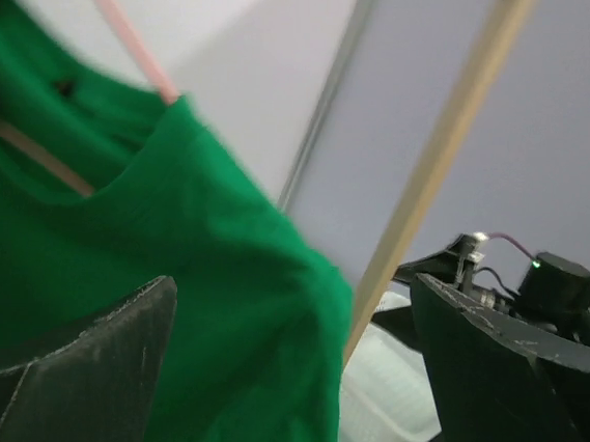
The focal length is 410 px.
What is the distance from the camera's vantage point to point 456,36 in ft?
2.952

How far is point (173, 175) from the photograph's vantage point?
0.652ft

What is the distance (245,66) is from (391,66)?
0.364 meters

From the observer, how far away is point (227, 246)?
19.8 centimetres

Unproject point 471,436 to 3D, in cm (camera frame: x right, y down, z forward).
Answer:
(4.4, 5.3, 9.7)

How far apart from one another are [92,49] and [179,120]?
1.992 ft

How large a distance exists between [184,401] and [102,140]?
151 millimetres

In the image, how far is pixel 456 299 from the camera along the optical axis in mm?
114

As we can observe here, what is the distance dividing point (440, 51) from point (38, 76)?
0.887 metres

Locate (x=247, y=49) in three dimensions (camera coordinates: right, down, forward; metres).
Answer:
(-0.103, -0.369, 0.883)

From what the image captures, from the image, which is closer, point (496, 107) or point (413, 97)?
point (496, 107)

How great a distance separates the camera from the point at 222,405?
211mm

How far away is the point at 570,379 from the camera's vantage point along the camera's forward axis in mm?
62

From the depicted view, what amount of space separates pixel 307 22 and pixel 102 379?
100.0 cm

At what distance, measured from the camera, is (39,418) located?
7.0cm

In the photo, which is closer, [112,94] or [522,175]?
[112,94]

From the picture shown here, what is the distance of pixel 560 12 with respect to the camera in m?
0.775

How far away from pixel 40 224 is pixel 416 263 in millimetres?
395

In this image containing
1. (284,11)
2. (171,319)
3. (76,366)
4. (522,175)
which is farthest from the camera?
(284,11)

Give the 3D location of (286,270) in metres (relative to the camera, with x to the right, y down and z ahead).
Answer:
(-0.004, 0.023, 0.192)

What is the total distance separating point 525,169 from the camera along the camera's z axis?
0.814 metres

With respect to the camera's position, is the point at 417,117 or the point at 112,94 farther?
the point at 417,117

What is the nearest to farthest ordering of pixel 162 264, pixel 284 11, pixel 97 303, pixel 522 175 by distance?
pixel 162 264
pixel 97 303
pixel 522 175
pixel 284 11
